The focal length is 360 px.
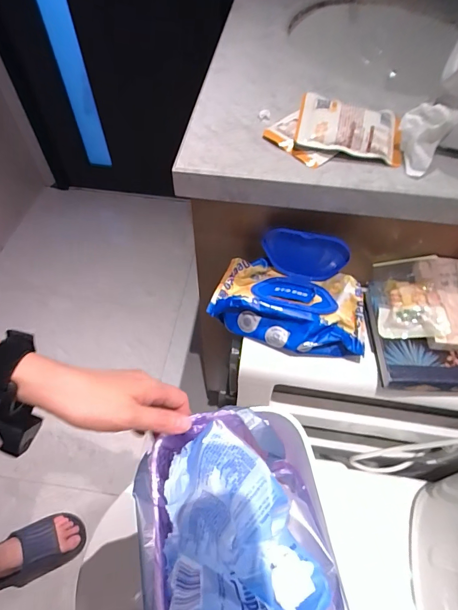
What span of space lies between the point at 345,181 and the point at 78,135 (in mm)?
1444

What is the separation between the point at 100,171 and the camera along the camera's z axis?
5.412 feet

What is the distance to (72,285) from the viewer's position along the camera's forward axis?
1.439 meters

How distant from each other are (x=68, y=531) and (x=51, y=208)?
4.437 ft

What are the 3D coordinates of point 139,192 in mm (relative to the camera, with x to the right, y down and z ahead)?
(-426, -537, 1718)

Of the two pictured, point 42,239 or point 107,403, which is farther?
point 42,239

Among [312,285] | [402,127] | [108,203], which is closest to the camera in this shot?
[402,127]

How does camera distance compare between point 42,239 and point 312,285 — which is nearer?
point 312,285

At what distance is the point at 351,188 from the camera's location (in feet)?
1.304

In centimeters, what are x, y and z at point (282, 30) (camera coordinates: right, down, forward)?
(10.4, -52.9, 69.1)

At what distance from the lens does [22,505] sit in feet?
3.121

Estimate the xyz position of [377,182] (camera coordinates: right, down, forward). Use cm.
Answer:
(16.4, -13.6, 39.8)

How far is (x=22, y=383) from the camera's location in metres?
0.260

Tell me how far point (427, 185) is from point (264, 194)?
7.02 inches

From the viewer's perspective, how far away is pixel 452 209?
404 mm

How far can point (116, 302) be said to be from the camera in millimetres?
1408

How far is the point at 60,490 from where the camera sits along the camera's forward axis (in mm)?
972

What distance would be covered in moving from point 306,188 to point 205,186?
115 millimetres

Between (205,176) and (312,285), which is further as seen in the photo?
(312,285)

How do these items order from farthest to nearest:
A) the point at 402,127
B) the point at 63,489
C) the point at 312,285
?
the point at 63,489 > the point at 312,285 > the point at 402,127

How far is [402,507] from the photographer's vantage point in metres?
0.619

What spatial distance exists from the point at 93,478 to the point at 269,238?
870 millimetres

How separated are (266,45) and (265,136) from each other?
312mm
